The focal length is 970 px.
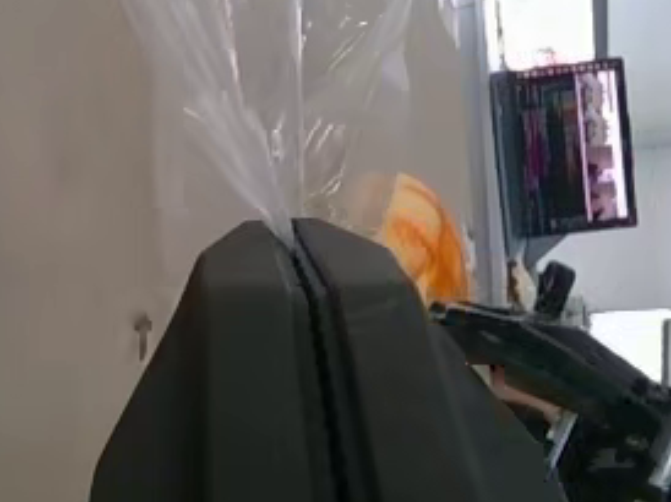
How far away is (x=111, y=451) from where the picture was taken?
6.9 centimetres

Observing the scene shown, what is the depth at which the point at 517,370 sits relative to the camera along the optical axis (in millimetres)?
239

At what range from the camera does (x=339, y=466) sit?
6.7 cm

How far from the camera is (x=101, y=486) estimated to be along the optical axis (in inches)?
2.60

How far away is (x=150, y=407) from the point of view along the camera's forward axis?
71 mm

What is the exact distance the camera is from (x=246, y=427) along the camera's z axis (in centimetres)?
6.5

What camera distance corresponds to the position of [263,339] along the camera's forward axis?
73 millimetres

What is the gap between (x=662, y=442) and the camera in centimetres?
25.6
